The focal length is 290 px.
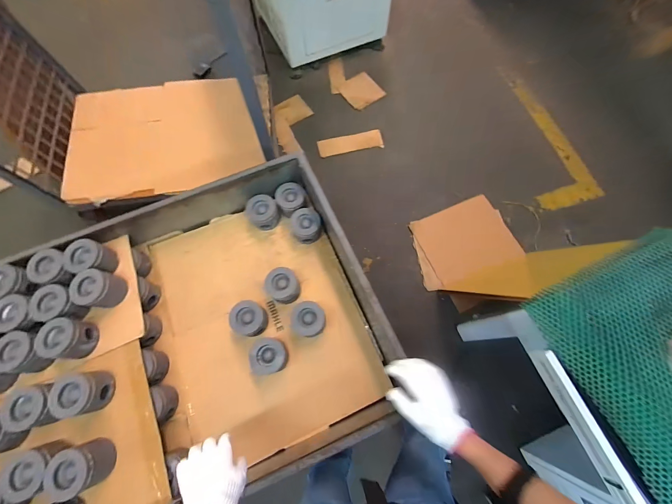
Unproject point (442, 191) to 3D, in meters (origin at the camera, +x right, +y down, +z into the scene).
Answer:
(0.604, -0.342, 1.636)

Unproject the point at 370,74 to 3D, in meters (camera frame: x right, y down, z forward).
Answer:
(0.220, -1.145, 1.859)

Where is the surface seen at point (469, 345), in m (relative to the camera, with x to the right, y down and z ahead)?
(0.613, 0.429, 1.323)

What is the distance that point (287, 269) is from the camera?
81.4 cm

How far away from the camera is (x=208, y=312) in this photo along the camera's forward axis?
33.87 inches

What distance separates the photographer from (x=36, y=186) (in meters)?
1.295

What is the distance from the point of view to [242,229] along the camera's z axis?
95.5 cm

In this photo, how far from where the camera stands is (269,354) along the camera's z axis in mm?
746

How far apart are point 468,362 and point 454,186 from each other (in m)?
0.913

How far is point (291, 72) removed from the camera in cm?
189.1

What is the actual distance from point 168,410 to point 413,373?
0.612 metres

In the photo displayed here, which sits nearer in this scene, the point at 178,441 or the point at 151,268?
the point at 178,441

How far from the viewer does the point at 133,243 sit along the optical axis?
87.5 cm

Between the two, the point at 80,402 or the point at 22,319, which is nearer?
the point at 80,402

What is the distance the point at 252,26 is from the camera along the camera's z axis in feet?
4.332

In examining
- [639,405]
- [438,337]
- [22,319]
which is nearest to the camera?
[639,405]

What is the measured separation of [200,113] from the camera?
1623mm

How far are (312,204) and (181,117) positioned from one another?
1171 millimetres

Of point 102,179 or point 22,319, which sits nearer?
point 22,319

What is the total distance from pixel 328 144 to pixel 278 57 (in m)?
0.716

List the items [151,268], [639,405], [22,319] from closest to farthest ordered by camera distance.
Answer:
[639,405], [22,319], [151,268]

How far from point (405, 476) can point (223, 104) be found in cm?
182.1

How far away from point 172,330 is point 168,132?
125.4cm
